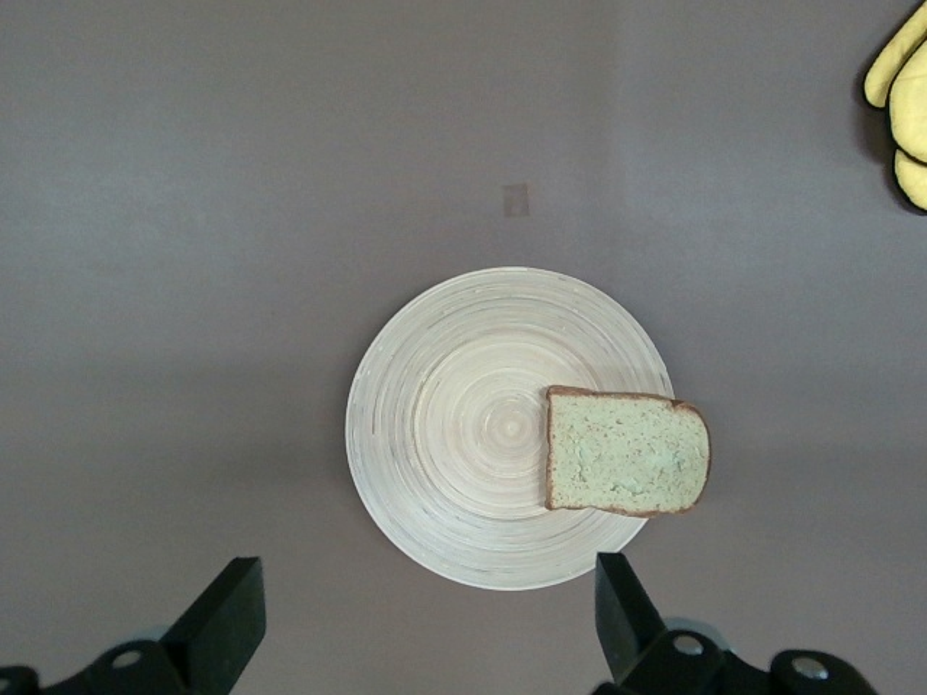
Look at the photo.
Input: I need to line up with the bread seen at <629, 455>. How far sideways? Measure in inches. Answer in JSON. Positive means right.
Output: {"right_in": 6.0}
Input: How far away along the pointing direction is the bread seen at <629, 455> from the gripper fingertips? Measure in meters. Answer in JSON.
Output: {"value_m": 0.329}
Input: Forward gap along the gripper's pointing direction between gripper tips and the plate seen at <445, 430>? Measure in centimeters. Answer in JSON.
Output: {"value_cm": 36.4}
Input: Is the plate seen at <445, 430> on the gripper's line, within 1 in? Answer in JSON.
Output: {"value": false}
